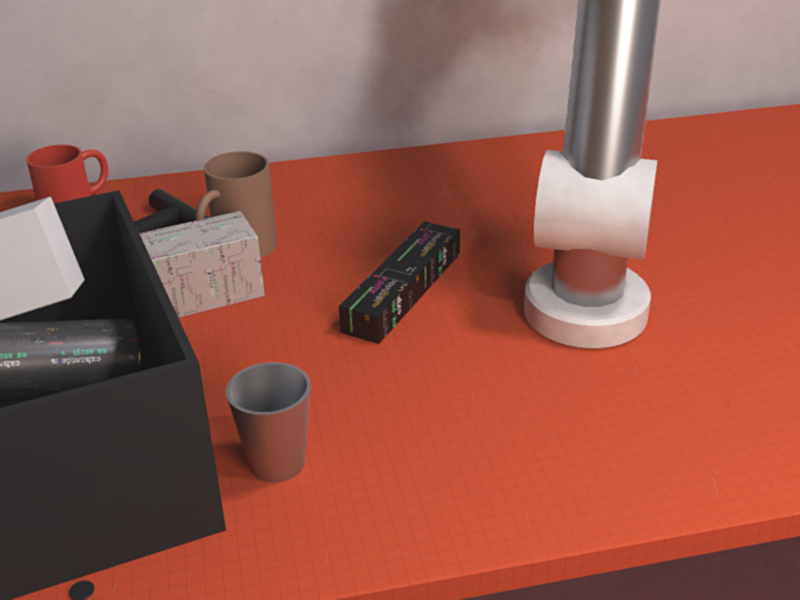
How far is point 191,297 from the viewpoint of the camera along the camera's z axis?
3.527 ft

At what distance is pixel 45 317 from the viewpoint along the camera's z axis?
98.7 cm

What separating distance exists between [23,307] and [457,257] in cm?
50.9

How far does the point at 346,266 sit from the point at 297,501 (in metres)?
0.376

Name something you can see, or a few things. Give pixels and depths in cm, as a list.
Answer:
- mug [64, 175]: 121.7 cm
- box [399, 282]: 106.6 cm

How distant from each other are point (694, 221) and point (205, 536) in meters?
0.719

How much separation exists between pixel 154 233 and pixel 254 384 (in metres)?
0.287

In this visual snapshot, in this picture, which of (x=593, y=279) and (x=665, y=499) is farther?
(x=593, y=279)

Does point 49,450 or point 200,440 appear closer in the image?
point 49,450

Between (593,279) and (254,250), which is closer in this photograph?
(593,279)

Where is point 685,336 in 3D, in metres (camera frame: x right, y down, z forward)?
(0.290, 0.037, 1.033)

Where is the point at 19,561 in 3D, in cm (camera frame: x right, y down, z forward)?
(-28.2, 19.4, 75.3)

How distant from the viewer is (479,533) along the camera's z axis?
0.814m

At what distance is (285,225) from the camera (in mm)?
1245

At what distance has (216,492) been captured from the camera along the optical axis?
0.798 meters

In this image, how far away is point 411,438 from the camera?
912 mm

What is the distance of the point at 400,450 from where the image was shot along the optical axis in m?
0.899

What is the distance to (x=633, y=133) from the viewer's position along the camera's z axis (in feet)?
3.101
